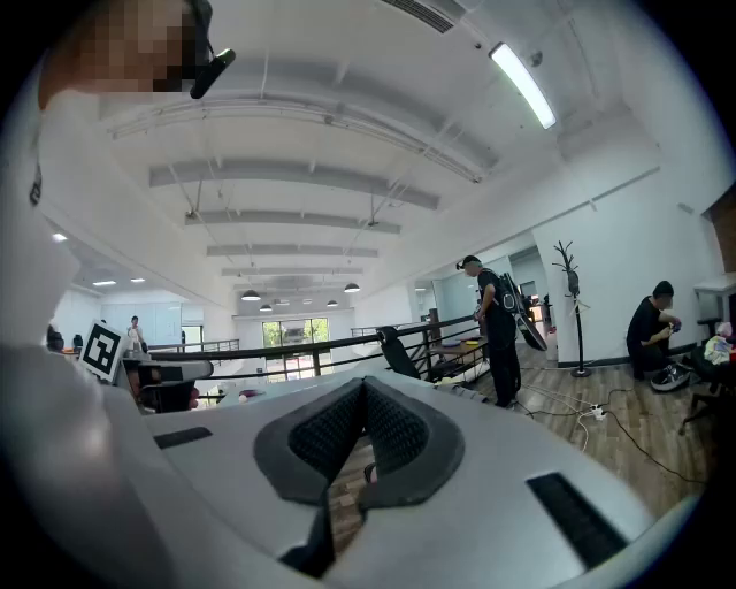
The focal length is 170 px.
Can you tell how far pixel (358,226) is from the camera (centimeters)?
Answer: 436.5 cm.
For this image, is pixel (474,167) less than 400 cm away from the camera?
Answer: Yes.
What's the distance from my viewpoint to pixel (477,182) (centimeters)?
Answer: 265.0 cm.
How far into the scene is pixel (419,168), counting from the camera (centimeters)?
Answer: 264.5 cm.
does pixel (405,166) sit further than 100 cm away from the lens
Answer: Yes.
